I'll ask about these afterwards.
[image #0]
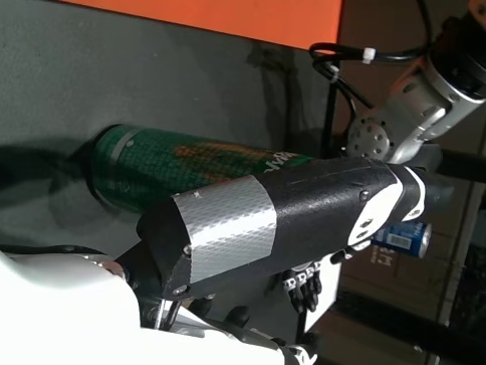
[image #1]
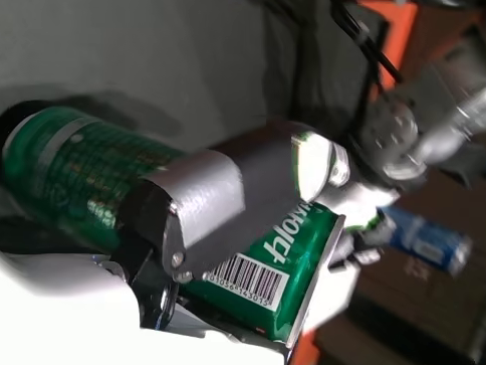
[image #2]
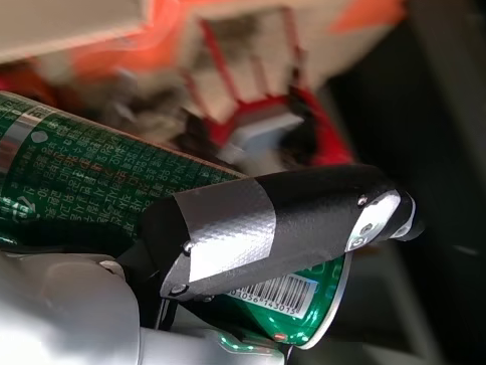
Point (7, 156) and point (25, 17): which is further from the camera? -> Point (25, 17)
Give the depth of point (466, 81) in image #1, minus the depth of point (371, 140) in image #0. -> -0.13 meters
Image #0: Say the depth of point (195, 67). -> Around 0.29 meters
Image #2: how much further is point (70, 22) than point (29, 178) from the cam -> Around 0.20 meters
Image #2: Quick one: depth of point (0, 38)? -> Around 0.29 meters
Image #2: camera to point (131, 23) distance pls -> Around 0.33 meters
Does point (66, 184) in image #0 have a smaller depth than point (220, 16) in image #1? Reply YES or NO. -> YES
